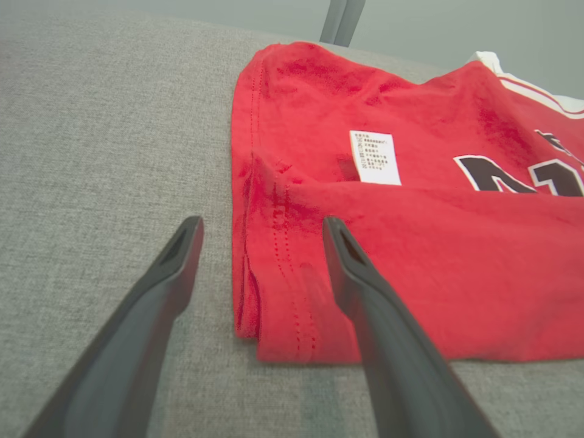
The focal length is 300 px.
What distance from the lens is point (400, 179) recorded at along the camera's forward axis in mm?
174

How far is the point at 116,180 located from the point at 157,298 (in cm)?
8.8

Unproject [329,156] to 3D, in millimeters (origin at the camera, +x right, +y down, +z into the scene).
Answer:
(21, -36, 175)

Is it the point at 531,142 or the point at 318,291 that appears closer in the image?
the point at 318,291

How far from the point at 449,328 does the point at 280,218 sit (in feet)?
0.261

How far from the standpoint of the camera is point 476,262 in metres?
0.142

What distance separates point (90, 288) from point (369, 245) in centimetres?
11.4

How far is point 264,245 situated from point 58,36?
0.797 feet

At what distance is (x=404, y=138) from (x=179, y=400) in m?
0.192

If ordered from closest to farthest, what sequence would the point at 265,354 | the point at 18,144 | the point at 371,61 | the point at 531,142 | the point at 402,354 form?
1. the point at 402,354
2. the point at 265,354
3. the point at 18,144
4. the point at 531,142
5. the point at 371,61

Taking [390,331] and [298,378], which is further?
[298,378]

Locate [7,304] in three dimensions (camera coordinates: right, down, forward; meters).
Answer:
(-0.100, 0.031, 0.091)

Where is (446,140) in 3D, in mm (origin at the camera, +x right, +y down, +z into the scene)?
(106, -54, 216)

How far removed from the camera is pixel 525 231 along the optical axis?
0.160m

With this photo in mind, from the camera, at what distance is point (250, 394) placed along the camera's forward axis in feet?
0.328

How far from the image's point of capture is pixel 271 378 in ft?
0.343

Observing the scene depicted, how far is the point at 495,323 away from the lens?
13.0 cm

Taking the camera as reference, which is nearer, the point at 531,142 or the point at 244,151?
the point at 244,151

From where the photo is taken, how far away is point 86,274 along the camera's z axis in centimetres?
10.4

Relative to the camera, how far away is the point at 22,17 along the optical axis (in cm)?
21.5

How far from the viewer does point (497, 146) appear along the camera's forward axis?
0.222 metres

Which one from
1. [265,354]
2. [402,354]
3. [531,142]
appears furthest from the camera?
[531,142]

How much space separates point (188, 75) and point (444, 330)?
212 millimetres
